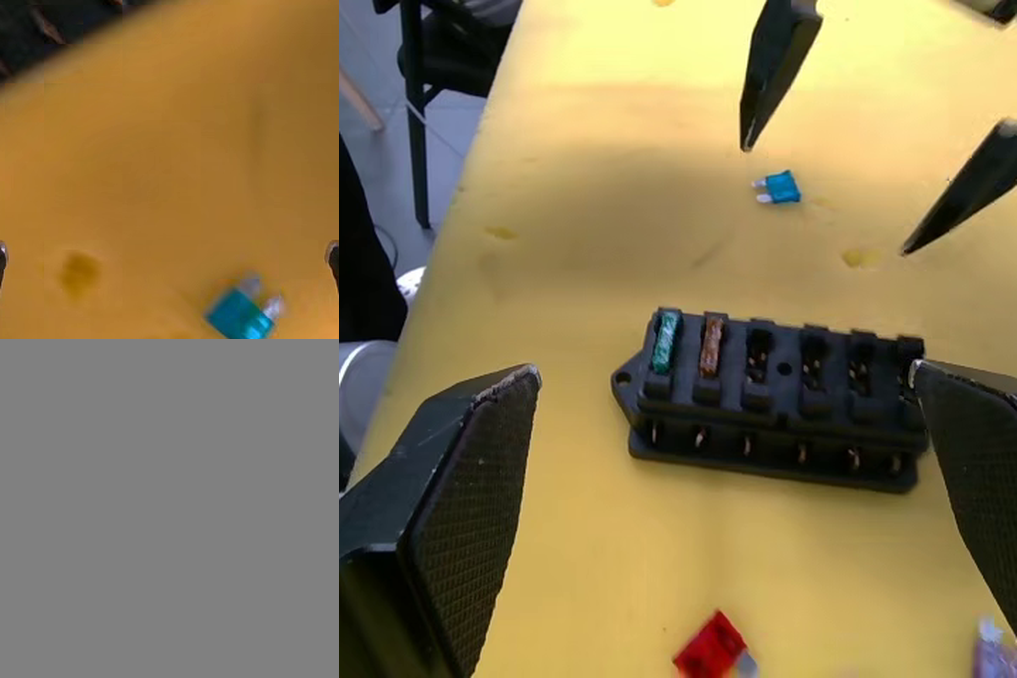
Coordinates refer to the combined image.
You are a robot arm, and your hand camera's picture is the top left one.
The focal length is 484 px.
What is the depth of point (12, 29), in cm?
11.6
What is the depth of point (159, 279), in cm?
13.4
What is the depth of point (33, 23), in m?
0.117
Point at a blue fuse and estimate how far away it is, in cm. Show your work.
Pixel: (241, 316)
Endpoints: (224, 293), (271, 332)
Apparent span = √((271 − 224)² + (332 − 293)²) = 61 px
Actual span ≈ 1.8 cm
Distance from the camera = focal length × actual span / apparent span = 484 × 1.8 / 61 = 14.3 cm
